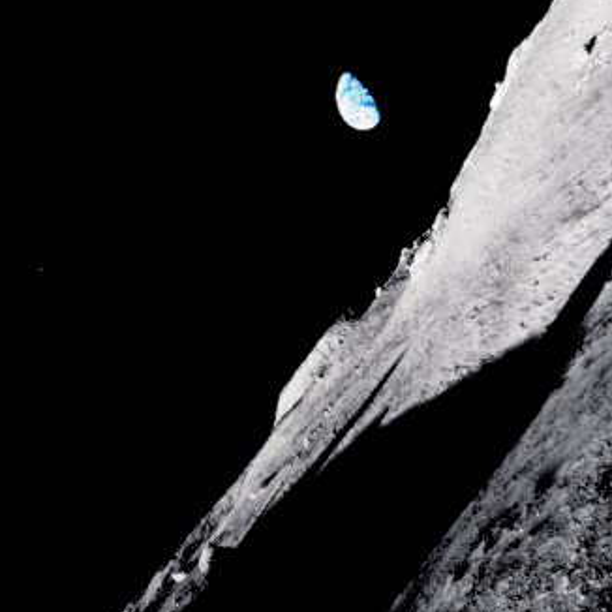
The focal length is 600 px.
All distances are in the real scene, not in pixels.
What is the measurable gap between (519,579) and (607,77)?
5931 centimetres

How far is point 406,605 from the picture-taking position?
10226 mm

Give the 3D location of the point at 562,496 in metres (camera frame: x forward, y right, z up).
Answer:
(6.46, 3.03, -2.22)

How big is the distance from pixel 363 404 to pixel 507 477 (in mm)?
66179

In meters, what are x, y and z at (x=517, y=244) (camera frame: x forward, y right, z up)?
(49.84, 17.95, 4.95)

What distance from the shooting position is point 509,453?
15.6 m

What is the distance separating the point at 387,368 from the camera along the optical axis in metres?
78.4

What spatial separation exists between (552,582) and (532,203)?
2140 inches

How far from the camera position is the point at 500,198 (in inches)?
2714

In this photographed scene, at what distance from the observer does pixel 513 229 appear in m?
55.8

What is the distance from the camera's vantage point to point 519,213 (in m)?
58.3

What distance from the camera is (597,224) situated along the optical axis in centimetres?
3437

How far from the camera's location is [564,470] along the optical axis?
717cm

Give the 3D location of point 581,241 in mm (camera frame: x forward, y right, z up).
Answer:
(35468, 16769, 3846)

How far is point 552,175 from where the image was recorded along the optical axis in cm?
5289

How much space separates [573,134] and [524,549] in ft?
185

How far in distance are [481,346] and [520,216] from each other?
19457mm
